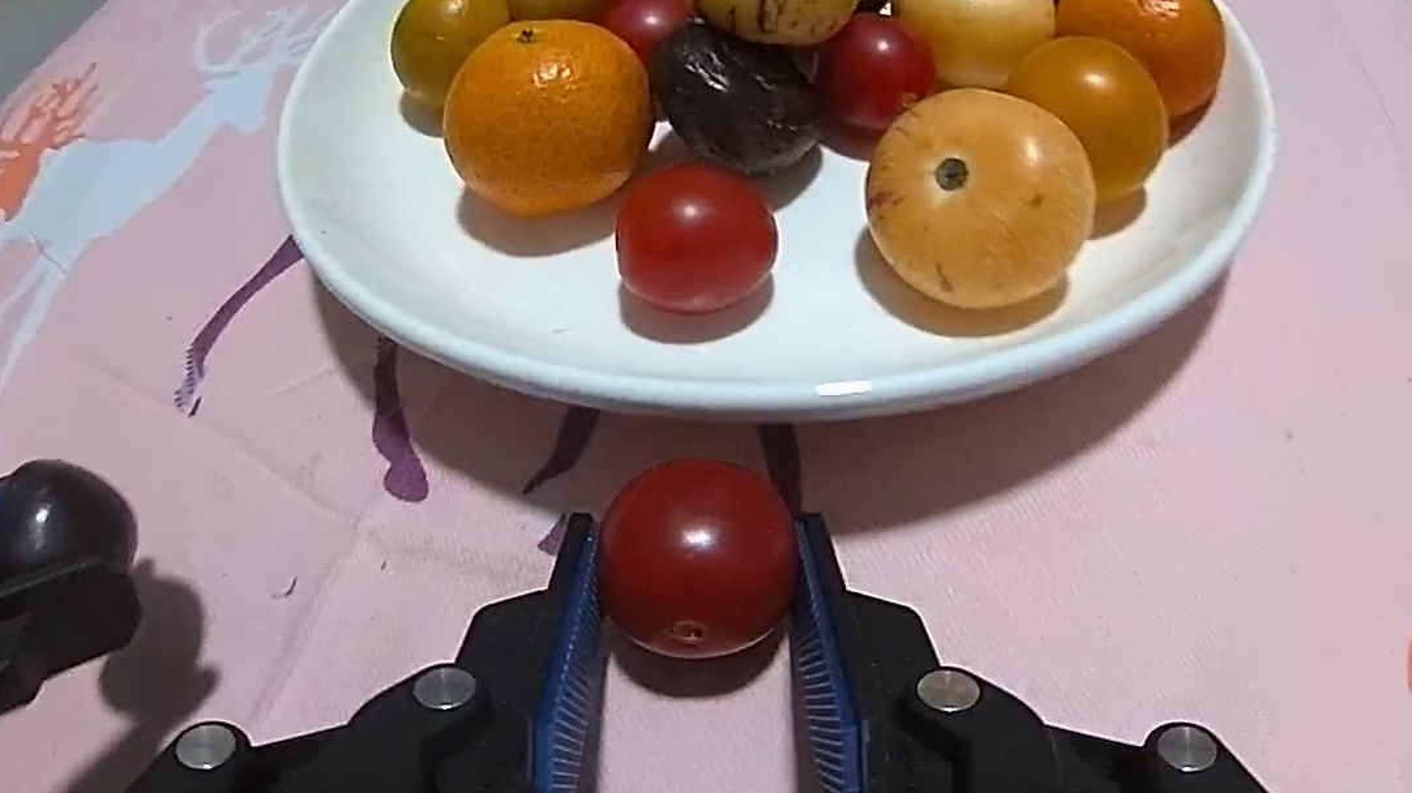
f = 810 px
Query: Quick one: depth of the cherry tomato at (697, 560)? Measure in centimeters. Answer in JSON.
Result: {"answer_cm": 10.5}
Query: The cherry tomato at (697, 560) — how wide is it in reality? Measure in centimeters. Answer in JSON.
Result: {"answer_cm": 2.8}
